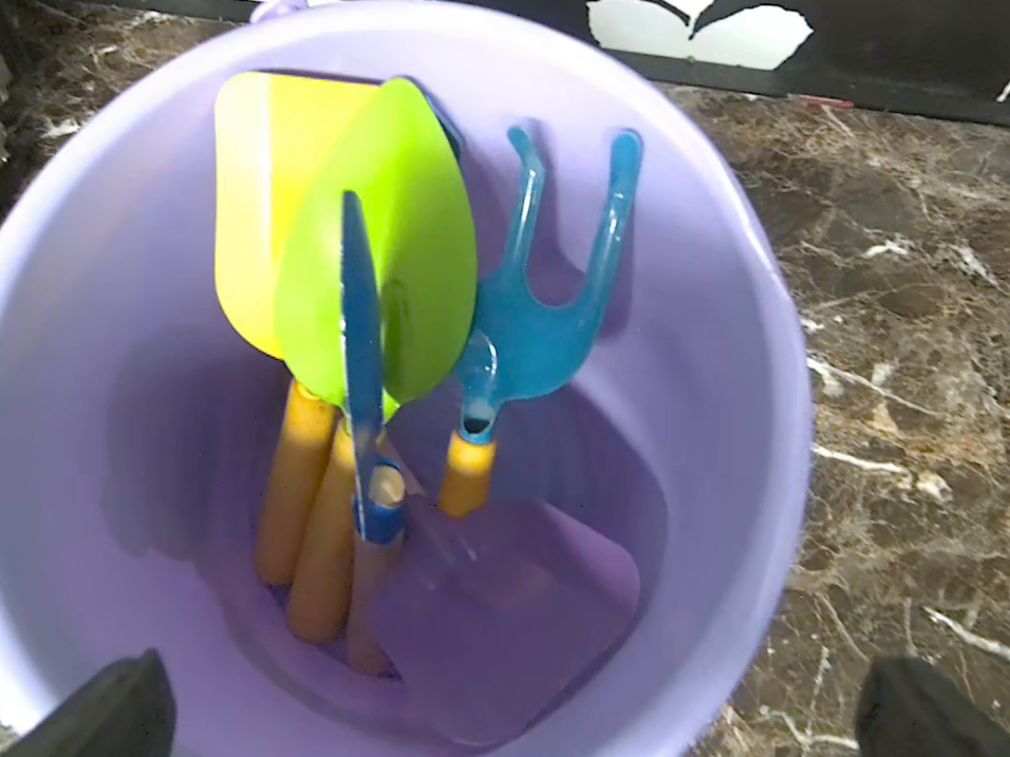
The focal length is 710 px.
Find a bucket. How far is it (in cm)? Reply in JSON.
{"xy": [105, 424], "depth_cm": 20.6}
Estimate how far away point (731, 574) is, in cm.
16.6
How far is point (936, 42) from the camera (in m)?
0.447
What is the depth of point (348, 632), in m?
0.280
